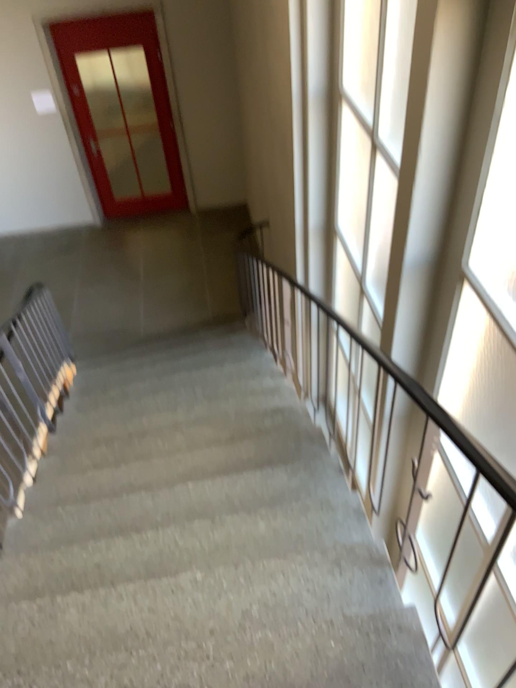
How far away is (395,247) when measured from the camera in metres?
2.17

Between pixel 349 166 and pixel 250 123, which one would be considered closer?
pixel 349 166

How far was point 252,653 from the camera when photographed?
5.80 feet

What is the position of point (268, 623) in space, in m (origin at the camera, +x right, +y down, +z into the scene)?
(0.04, 0.95, 1.91)

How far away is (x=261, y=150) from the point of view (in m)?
4.83

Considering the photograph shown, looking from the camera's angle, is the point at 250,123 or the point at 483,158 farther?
the point at 250,123

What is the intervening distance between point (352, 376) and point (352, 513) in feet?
1.96

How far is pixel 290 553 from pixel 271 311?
2.24 metres

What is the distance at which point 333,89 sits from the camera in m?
3.24

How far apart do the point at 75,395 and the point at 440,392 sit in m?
2.92

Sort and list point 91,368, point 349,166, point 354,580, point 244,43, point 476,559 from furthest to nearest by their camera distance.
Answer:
point 91,368
point 244,43
point 349,166
point 476,559
point 354,580

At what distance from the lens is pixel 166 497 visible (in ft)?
9.18

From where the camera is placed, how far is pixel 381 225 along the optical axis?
98.0 inches

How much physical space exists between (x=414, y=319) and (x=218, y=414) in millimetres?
1716

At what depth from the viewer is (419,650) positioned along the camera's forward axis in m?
1.77

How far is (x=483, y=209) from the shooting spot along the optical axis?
179 cm

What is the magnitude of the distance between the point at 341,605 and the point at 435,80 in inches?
67.1

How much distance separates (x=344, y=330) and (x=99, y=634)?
4.67 feet

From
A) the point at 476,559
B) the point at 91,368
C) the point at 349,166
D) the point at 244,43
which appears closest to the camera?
the point at 476,559

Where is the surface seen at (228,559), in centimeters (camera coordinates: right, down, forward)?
(-11, 88, 228)

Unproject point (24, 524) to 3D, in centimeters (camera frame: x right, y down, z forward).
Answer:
(-110, 88, 271)

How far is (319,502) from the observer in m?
2.59

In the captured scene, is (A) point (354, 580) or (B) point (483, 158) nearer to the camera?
(B) point (483, 158)
